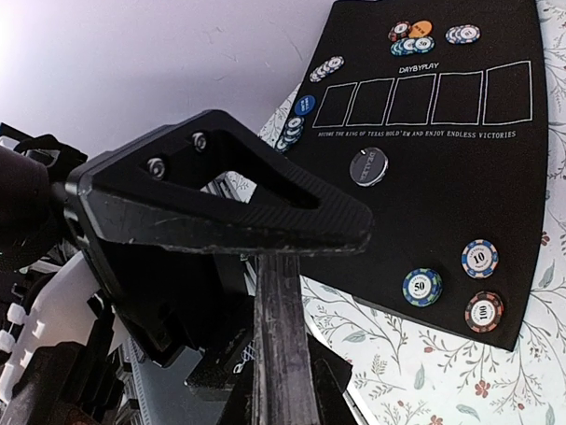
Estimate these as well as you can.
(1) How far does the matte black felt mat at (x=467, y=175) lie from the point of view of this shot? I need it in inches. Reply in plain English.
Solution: The matte black felt mat at (x=467, y=175) is at a depth of 13.5 inches.
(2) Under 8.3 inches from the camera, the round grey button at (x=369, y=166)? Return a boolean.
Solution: False
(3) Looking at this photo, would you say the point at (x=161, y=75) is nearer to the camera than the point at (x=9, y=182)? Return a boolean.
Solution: False
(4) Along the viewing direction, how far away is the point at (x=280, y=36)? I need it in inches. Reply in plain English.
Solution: The distance from the camera to the point at (x=280, y=36) is 25.1 inches.
